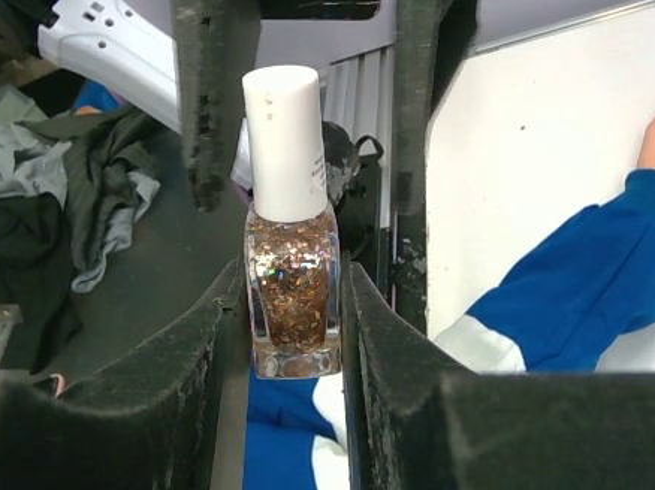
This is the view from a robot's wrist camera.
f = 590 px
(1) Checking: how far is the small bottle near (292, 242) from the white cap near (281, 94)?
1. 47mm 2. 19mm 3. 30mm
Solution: 3.
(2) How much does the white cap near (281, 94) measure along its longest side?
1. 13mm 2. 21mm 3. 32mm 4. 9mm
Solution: 3.
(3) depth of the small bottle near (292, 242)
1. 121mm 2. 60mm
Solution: 1.
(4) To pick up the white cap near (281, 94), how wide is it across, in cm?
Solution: 1.5cm.
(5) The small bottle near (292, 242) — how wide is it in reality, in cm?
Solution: 1.9cm.
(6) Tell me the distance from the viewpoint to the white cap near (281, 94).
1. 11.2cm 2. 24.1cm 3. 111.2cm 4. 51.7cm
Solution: 1.
